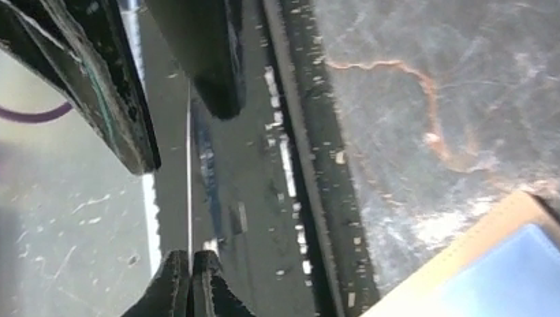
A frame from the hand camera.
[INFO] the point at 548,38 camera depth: 24.8 centimeters
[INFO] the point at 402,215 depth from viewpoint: 27.4 centimeters
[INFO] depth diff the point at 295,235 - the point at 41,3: 19.0 centimeters
